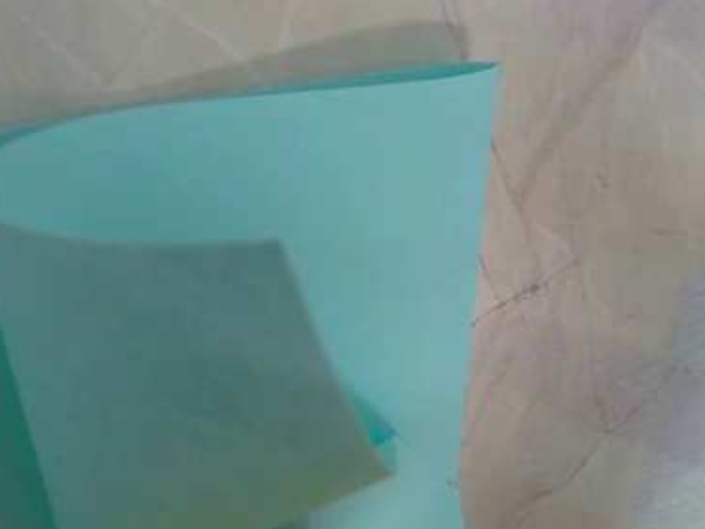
(1) the surface at (162, 258) or the surface at (686, 29) nearer to camera
Reply in plain English.
Solution: The surface at (162, 258).
(2) What's the range from the camera to the surface at (338, 207)? Reply in plain English.
Solution: Maybe 78 mm.
(3) Compared with the surface at (476, 236), is the surface at (622, 495) closer to the camera? Write 1 for yes and 0 for no.
Solution: 0
